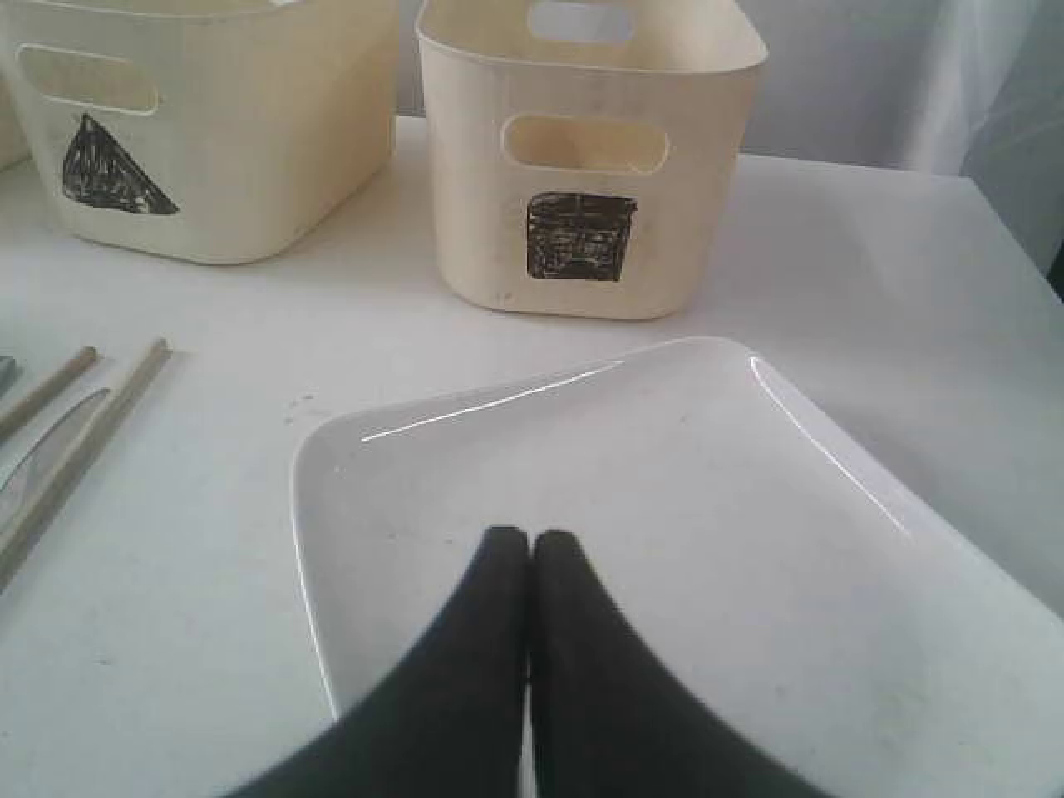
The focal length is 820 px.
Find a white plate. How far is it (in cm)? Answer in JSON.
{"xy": [795, 586], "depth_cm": 32.0}
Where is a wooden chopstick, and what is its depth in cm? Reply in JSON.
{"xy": [57, 491], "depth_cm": 34.2}
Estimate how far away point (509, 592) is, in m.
0.097
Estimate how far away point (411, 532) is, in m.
0.335
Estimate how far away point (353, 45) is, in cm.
52.2
